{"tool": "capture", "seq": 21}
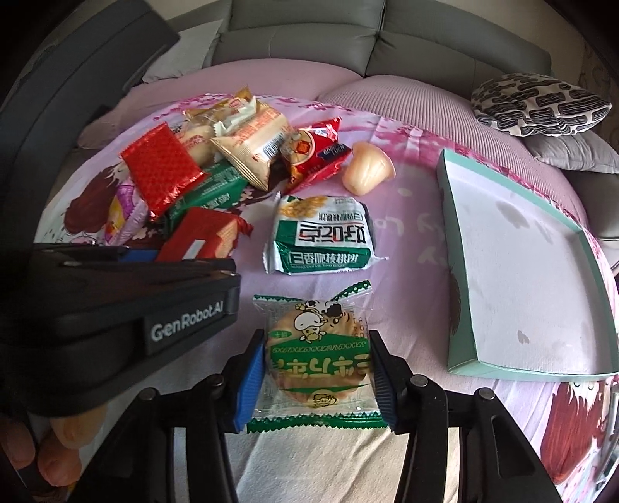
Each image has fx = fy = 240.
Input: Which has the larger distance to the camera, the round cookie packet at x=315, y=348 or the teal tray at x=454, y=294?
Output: teal tray
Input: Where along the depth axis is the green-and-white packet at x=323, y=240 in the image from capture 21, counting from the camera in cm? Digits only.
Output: 14.0
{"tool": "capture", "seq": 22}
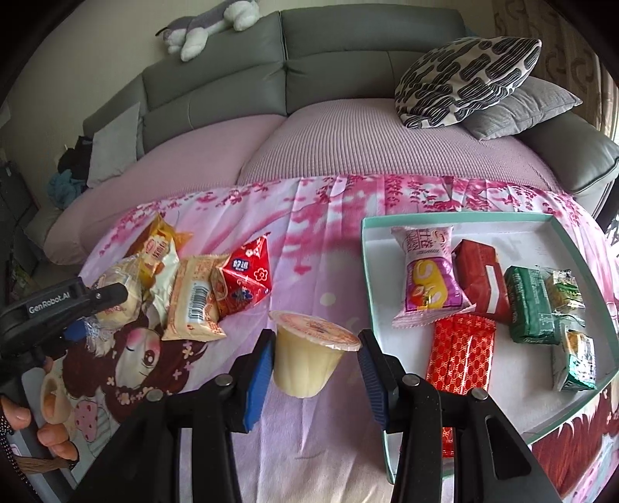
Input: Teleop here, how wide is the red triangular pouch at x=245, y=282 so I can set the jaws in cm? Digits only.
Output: 5.3
